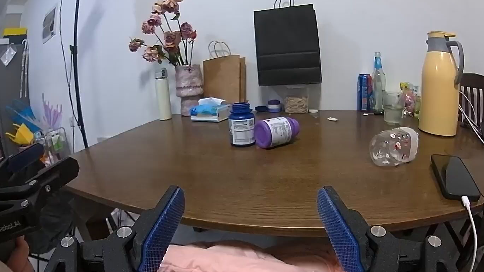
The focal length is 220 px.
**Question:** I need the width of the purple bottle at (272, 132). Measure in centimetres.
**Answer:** I'd say 6.1 cm.

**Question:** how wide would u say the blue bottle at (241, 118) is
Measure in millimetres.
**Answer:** I'd say 58 mm.

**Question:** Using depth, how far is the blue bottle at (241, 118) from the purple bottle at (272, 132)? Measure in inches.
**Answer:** Somewhere around 3.2 in.

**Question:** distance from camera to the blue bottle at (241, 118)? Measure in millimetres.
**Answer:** 492 mm.

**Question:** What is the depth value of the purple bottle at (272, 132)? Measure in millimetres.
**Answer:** Approximately 464 mm.

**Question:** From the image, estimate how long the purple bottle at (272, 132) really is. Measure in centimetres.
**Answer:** About 10.8 cm.

